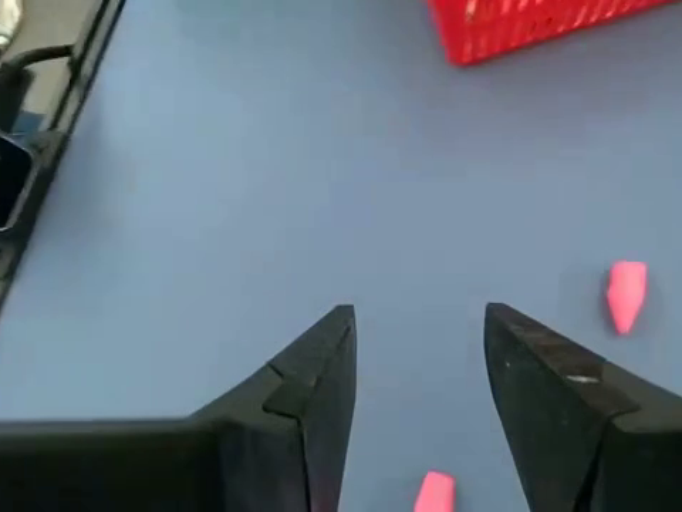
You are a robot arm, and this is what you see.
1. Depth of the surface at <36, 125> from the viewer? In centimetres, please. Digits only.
26
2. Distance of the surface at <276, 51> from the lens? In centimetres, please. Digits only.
25
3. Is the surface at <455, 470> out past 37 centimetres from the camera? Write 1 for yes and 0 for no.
0
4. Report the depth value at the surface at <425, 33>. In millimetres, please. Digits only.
226
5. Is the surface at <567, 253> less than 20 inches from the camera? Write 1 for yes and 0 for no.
1
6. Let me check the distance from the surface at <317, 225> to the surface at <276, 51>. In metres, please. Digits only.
0.10
